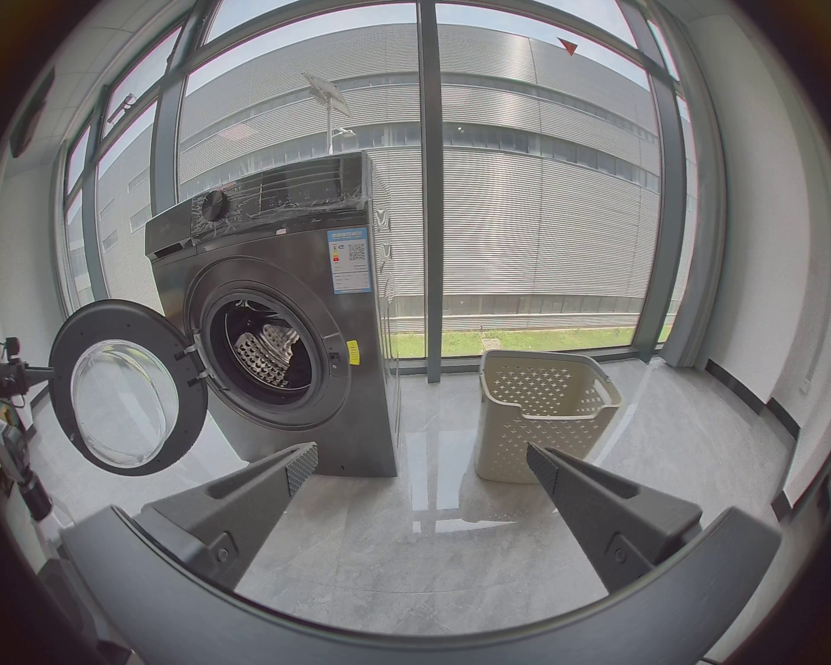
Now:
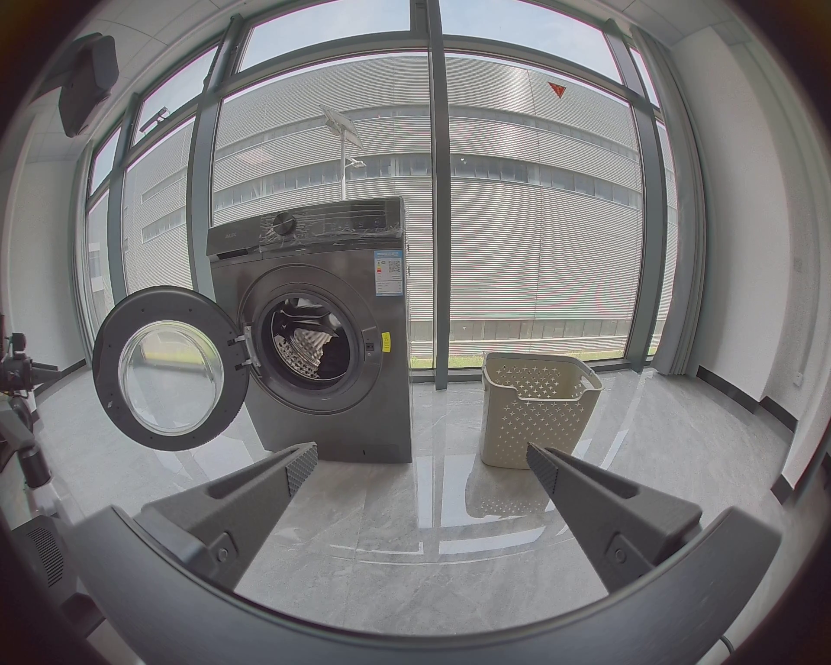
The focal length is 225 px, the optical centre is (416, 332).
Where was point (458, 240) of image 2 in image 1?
[453, 211]
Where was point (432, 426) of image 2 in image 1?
[422, 428]
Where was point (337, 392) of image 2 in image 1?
[304, 407]
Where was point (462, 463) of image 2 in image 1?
[455, 473]
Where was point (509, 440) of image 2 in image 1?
[508, 456]
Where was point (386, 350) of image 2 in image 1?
[353, 361]
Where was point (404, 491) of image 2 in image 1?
[389, 509]
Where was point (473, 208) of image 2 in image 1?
[470, 178]
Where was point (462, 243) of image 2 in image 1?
[458, 214]
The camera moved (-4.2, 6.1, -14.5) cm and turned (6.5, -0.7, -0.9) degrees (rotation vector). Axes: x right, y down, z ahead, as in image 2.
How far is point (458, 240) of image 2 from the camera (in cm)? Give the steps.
Same point in image 1: (453, 211)
Lens distortion: too large to triangulate
Depth by eye ≈ 104.9 cm
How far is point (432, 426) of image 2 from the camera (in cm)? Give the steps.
Same point in image 1: (422, 428)
Lens distortion: small
With the camera's turn undone = (422, 428) rotated by (-6.5, 0.7, 0.9) degrees = (423, 460)
Shift in y = 460 - 426 = 34 px
Pixels from centre = 460 - 332 = 128 px
Depth = (focal length · move down - pixels from centre · move ahead) / shift = (225 · 6.1 - 128 · (-14.5)) / 34 = (1372.5 - (-1856)) / 34 = 3228.5 / 34 = 95.0 cm
